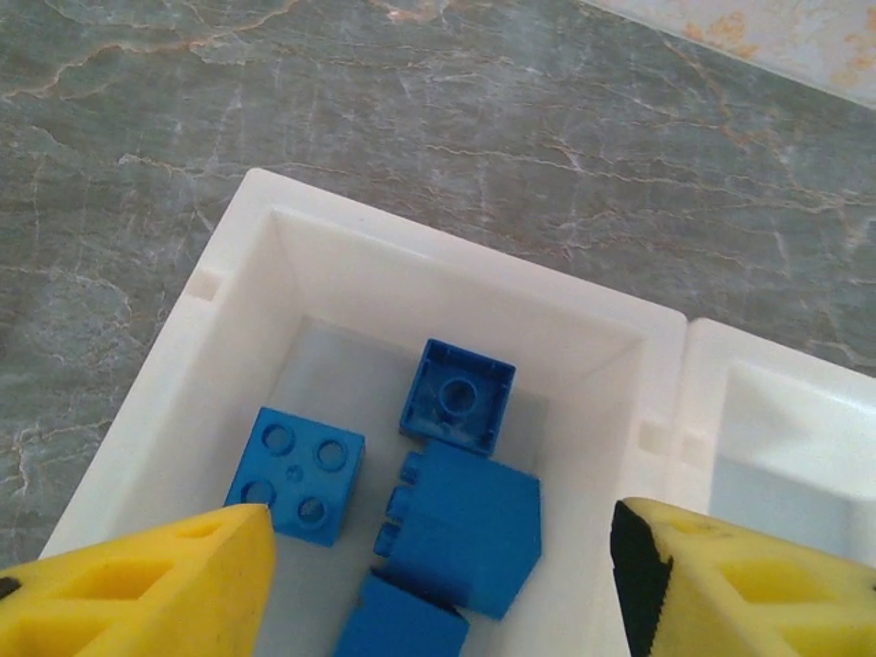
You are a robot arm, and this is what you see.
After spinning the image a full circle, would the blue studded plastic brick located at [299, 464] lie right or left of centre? Left.
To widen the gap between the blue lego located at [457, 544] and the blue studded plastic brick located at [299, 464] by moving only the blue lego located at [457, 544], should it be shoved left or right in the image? Right.
